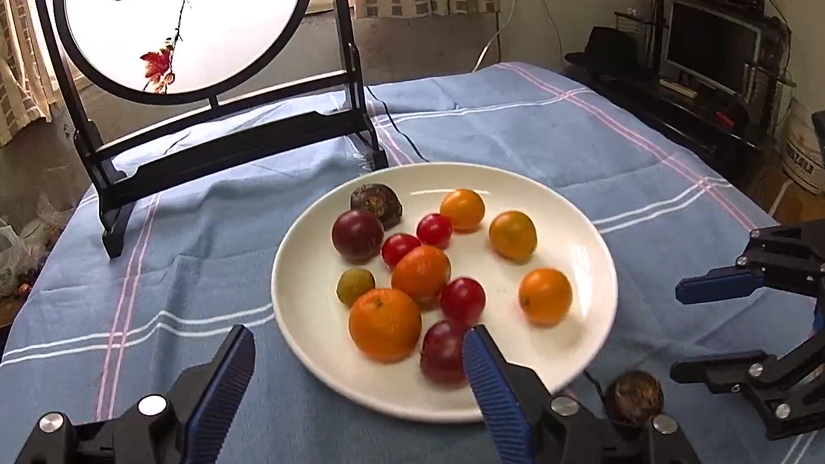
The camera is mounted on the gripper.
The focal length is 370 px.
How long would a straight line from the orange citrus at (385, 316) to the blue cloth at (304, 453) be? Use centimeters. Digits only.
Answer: 9.7
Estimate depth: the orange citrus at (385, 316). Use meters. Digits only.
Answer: 0.217
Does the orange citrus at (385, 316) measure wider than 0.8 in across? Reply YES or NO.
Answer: YES.
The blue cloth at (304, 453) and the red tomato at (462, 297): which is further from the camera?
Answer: red tomato
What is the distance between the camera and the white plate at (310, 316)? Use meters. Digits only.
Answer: 0.257
